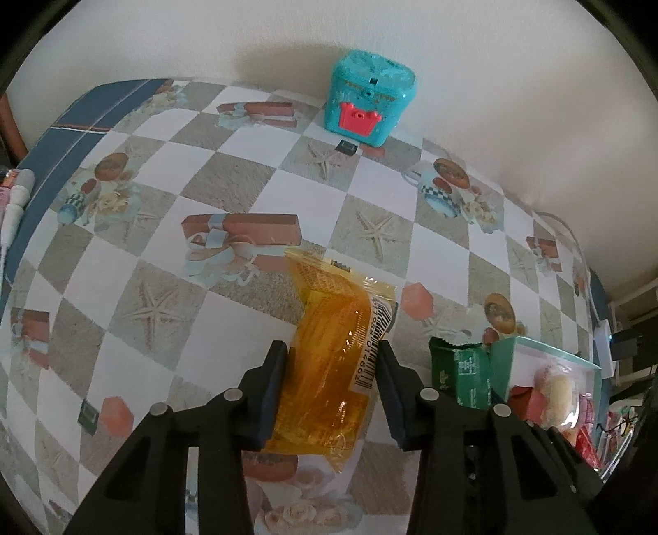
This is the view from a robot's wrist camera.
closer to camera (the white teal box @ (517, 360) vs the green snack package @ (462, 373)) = green snack package
